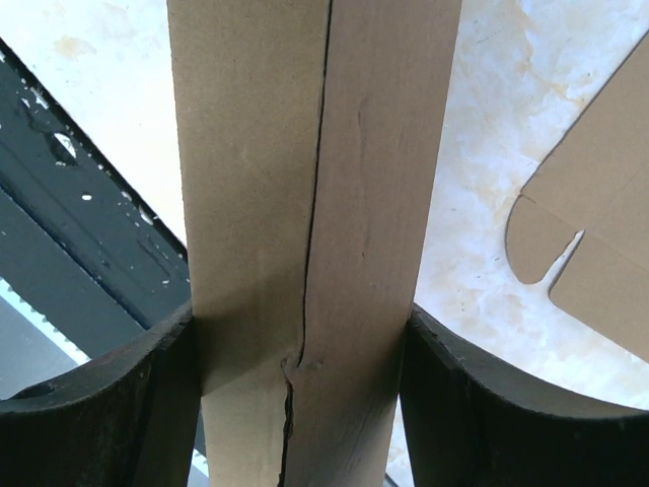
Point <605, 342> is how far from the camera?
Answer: About 14.2 in.
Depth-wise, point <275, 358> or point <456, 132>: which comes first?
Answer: Point <275, 358>.
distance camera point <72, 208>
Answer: About 11.4 in.
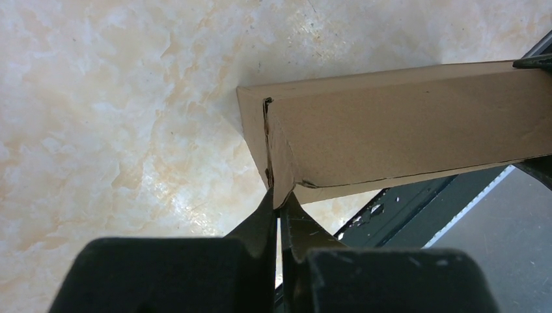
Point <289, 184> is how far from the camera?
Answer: About 4.3 in.
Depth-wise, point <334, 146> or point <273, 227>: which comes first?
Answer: Point <273, 227>.
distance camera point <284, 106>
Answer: About 5.5 in.
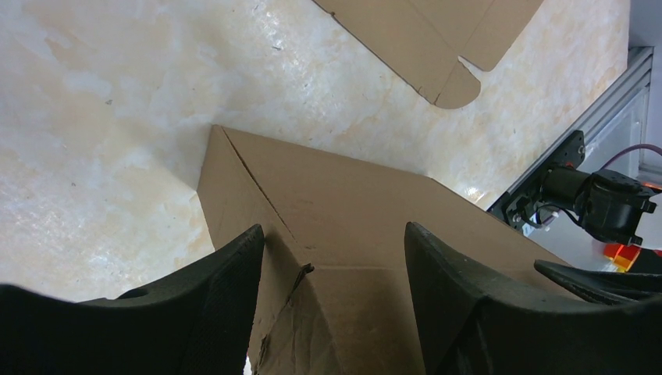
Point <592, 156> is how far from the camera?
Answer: About 24.4 in.
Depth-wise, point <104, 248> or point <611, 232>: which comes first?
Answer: Point <104, 248>.
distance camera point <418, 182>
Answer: About 14.2 in.
